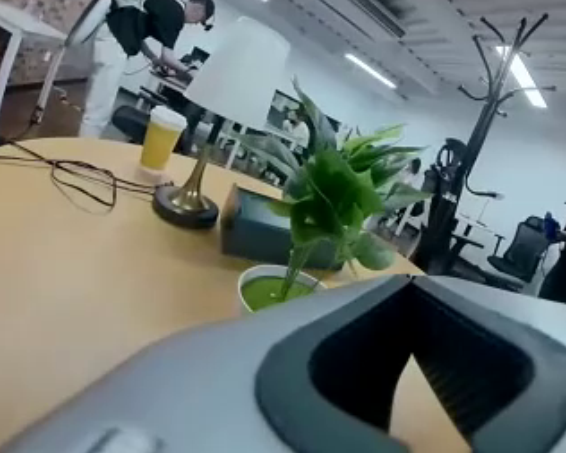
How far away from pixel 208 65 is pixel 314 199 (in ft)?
1.20

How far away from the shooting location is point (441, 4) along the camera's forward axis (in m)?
1.86

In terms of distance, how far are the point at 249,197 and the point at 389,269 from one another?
0.40m

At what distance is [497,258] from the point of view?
9.113ft

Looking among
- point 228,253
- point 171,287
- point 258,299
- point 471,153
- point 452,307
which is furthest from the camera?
point 471,153

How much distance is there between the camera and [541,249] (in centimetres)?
237.9

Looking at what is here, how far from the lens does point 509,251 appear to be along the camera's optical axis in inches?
109.27

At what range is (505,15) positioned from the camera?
1529 mm

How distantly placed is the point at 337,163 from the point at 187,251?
354 millimetres

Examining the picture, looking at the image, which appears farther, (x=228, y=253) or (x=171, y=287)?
(x=228, y=253)

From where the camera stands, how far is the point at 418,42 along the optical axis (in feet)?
10.32

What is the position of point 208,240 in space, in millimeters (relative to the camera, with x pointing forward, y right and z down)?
(531, -132, 27)

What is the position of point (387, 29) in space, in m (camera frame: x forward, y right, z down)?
(2.751, 1.174, -2.555)

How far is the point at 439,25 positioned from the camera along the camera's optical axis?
6.899 ft

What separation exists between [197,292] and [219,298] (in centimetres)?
2.9

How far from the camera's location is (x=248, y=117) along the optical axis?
1.548 feet

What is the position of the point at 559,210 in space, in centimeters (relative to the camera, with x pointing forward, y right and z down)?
(224.5, 332.9, 4.8)

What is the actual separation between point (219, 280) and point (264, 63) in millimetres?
356

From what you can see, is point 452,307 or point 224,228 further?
point 224,228

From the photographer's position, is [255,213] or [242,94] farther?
[255,213]

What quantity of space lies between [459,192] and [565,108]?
11.785ft

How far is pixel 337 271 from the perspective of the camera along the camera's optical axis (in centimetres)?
60.3

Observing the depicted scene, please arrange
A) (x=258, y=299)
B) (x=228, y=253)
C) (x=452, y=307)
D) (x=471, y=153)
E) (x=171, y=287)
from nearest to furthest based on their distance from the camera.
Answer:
1. (x=452, y=307)
2. (x=258, y=299)
3. (x=171, y=287)
4. (x=228, y=253)
5. (x=471, y=153)
